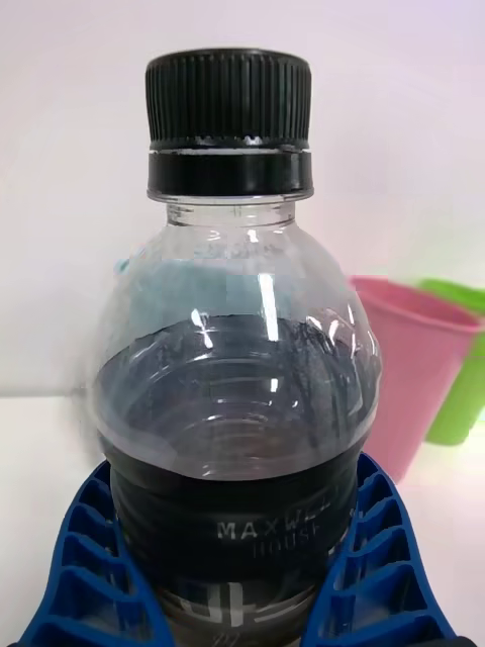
Query: Give me the depth of the spot at [149, 20]. (in cm) Just the number.
Result: 37.2
Query: Of the two, the spot at [439, 344] and the spot at [88, 349], which is closest to the camera?
Result: spot at [439, 344]
Query: i need the depth for the spot at [43, 563]
(in cm) Just the number.
Result: 30.7
